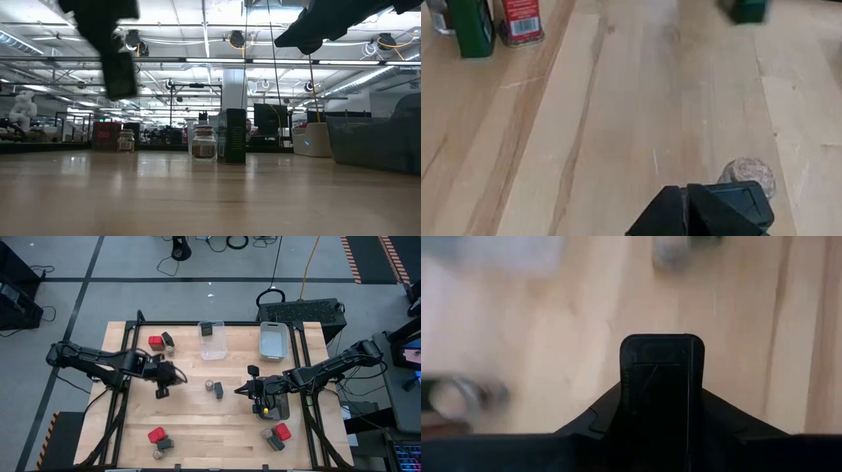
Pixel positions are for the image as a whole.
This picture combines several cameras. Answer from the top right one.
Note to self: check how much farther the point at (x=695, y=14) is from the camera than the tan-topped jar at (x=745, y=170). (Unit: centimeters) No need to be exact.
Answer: 26
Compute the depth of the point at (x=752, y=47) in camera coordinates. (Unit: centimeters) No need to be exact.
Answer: 48
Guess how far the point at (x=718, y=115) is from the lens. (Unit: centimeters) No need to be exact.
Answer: 39
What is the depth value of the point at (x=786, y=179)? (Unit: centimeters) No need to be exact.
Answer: 34
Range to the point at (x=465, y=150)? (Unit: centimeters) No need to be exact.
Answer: 33
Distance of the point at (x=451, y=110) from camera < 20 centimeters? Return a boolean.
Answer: false
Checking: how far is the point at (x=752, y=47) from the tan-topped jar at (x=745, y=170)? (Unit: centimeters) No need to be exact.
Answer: 26
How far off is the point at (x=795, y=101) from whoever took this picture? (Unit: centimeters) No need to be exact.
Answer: 41
